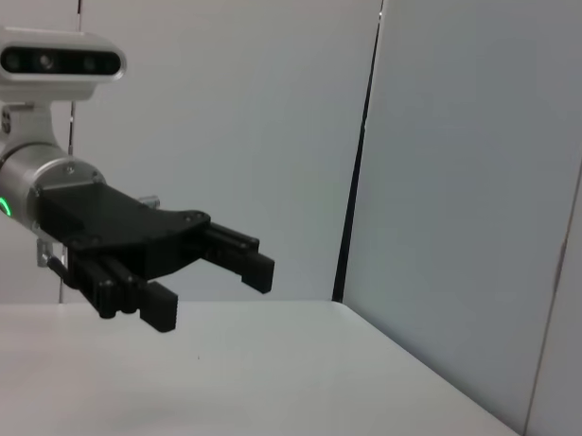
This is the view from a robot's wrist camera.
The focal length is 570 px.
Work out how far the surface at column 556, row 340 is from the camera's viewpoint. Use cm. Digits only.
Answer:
54.2
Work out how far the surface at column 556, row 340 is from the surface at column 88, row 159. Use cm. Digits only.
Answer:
55.8
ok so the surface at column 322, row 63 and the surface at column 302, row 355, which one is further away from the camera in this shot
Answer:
surface at column 322, row 63
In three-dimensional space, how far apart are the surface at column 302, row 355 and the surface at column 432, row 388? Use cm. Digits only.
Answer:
15.4
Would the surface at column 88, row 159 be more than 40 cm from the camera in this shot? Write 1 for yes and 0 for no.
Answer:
1
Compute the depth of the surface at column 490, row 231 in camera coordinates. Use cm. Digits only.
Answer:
62.0
